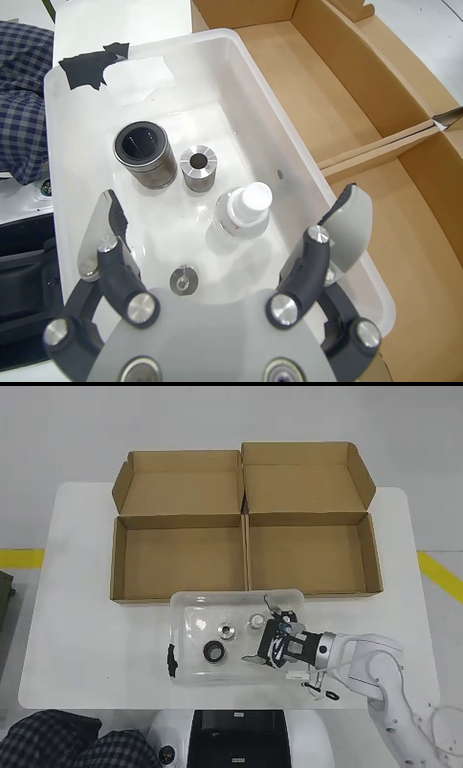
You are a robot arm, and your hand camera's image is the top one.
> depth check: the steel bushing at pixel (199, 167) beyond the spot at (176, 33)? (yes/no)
no
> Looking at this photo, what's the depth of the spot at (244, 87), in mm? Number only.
198
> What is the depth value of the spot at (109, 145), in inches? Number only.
9.3
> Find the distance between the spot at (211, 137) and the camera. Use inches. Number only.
10.2
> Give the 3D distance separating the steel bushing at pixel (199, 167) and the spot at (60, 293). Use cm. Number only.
54.0
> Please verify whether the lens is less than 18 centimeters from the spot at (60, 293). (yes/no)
no
